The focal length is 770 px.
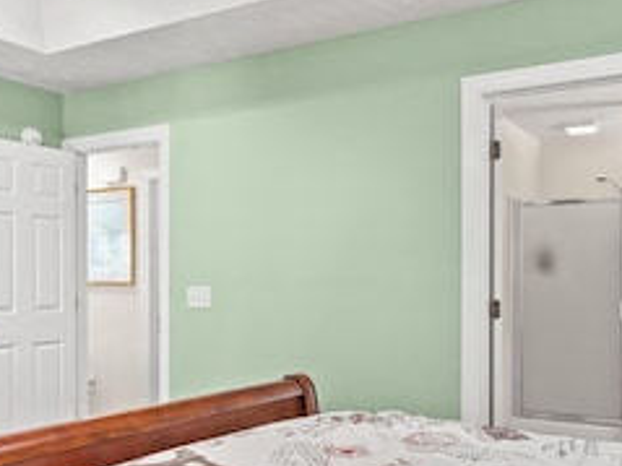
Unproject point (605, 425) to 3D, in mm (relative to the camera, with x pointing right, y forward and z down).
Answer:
(2146, 5522, 1414)

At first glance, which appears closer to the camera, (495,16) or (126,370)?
(495,16)

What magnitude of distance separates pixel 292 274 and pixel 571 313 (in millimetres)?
3045

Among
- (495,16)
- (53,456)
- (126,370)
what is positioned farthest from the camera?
(126,370)

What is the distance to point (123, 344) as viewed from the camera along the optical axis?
20.1 feet

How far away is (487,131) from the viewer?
3195 mm

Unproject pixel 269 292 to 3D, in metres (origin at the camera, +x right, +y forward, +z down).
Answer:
(-0.20, 3.70, 0.30)

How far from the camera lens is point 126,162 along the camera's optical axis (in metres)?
6.22

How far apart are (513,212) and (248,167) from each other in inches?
114

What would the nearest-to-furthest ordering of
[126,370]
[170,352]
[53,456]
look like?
[53,456]
[170,352]
[126,370]

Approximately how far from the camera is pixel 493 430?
229 cm

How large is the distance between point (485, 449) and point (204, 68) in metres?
2.61

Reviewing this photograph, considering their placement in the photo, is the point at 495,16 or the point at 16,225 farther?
the point at 16,225

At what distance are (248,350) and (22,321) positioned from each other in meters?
1.30

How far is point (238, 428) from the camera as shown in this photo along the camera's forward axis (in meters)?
2.48

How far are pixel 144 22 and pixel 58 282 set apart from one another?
5.38ft

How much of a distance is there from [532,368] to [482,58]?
335cm

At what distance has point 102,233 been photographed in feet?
20.7

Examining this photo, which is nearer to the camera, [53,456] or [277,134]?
[53,456]

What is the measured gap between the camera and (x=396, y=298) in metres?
3.34

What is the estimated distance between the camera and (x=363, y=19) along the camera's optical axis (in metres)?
3.36

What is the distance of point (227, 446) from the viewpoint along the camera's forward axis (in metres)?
2.04

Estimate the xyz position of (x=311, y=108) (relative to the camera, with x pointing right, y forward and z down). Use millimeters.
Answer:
(0, 3635, -573)
